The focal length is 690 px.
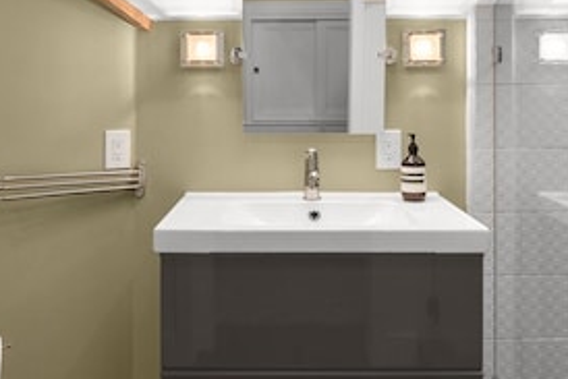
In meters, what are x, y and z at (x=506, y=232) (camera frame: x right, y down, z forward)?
(0.69, 0.13, 2.18)

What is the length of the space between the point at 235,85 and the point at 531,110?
0.93 meters

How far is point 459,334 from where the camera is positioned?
1766 millimetres

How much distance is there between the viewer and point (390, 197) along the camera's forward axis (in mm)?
2276

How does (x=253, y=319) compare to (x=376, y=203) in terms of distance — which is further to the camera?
(x=376, y=203)

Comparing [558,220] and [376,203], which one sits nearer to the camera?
[558,220]

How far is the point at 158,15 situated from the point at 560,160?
1309mm

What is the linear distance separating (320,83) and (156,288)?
86cm

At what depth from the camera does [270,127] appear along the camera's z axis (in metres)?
2.27

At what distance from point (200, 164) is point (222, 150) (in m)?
0.09

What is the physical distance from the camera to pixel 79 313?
220 cm

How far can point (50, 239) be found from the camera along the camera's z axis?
6.92 ft

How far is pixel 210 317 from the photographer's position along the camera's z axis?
5.76 ft

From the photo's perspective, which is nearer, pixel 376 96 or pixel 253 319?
pixel 253 319

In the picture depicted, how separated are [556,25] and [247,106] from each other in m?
0.99

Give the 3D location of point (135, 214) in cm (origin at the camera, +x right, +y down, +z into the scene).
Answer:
(-48, 7, 229)

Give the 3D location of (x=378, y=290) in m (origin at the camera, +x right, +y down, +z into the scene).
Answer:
(0.23, 0.24, 1.76)

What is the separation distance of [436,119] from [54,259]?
1.28 metres

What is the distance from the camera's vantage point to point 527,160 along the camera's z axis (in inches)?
77.1

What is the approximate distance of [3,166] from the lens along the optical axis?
1984 mm

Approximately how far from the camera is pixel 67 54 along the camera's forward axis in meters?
2.07
